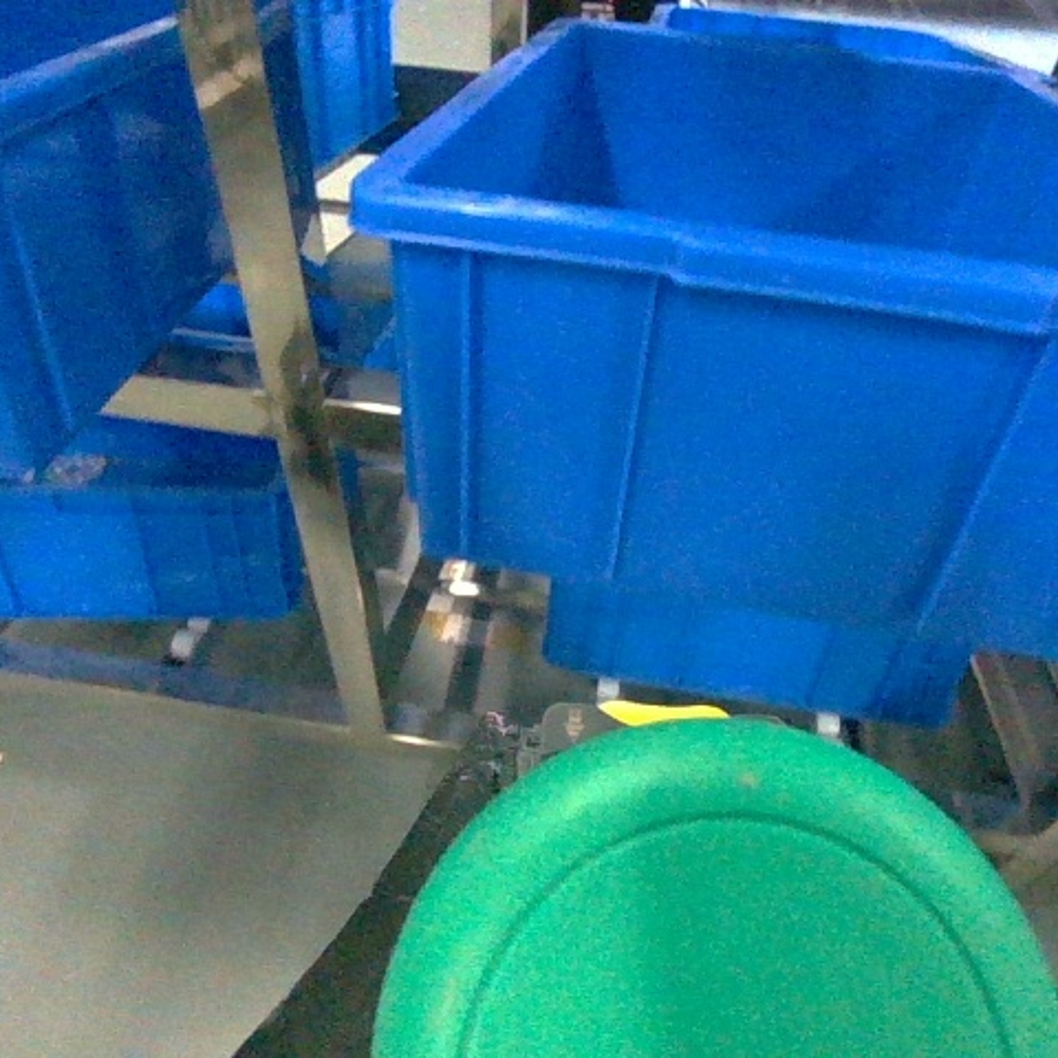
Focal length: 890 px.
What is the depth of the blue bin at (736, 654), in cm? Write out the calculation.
Actual size ≈ 40.4 cm
Edge pixels: (550, 625), (955, 689)
Size in the image = √((955 − 550)² + (689 − 625)²) = 410 px
Depth = focal length × actual size ÷ size in the image = 890 × 40.4 ÷ 410 = 87.7 cm
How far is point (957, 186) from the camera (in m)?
0.702
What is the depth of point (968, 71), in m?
0.666
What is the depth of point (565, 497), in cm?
37.5
